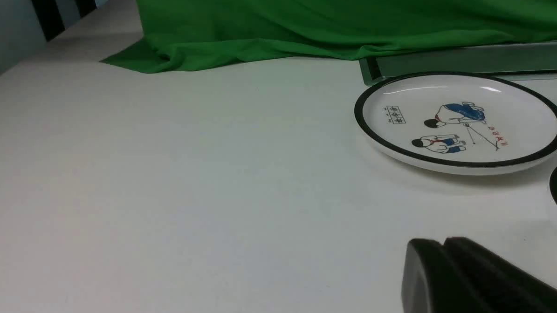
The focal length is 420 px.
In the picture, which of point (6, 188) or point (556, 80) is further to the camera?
point (556, 80)

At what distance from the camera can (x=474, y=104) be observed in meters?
0.460

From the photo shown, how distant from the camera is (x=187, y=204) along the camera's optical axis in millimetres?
377

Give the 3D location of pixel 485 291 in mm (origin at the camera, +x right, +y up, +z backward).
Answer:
(45, -29, -92)

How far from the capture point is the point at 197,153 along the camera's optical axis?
1.473 ft

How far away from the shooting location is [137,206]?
38.0 centimetres

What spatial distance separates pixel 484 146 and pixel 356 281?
201 mm

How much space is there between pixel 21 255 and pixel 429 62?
52.3 centimetres

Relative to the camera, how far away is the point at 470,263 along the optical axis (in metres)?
0.100

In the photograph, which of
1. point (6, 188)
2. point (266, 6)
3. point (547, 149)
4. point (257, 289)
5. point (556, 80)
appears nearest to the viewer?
point (257, 289)

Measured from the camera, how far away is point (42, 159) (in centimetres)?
46.4

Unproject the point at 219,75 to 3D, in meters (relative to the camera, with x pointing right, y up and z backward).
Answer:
(-0.087, 0.121, -0.627)

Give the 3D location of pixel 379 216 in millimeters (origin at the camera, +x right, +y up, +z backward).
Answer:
(82, -49, -343)

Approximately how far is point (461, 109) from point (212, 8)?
0.369 meters

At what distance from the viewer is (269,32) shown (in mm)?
629

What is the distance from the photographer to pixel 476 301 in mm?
87

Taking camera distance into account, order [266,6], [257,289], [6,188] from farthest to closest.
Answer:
[266,6]
[6,188]
[257,289]

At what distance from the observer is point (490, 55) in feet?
1.913

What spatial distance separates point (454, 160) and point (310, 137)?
146 mm

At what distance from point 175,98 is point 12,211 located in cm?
24.6

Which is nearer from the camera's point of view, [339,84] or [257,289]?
[257,289]

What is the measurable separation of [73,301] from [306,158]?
23.8 centimetres

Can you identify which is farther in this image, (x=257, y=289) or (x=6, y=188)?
(x=6, y=188)
